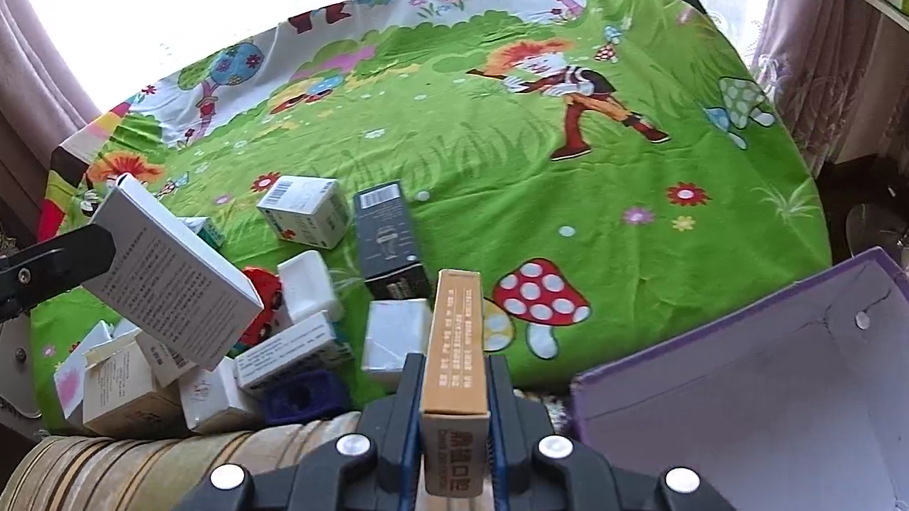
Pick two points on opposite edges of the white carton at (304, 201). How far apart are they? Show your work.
Actual size ~ 5.4 cm
Edges: (297, 242), (309, 176)
Size in the image = sqrt((309 - 297)**2 + (242 - 176)**2) = 67 px
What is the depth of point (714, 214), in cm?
27.3
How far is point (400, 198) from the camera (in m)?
0.288
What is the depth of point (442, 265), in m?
0.294
